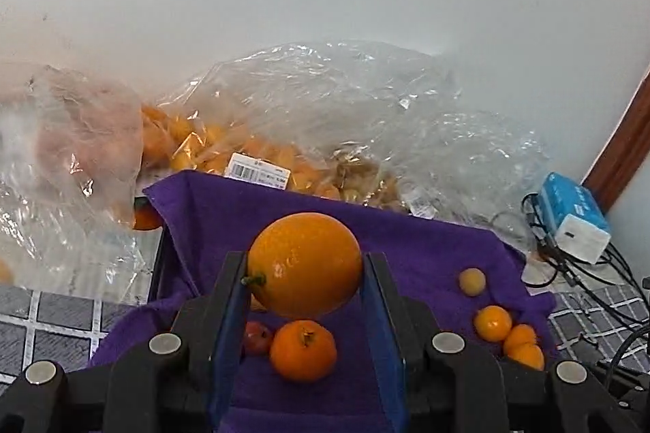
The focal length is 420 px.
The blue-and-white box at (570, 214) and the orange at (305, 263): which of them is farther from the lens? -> blue-and-white box
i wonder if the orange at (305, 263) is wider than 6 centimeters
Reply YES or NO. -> NO.
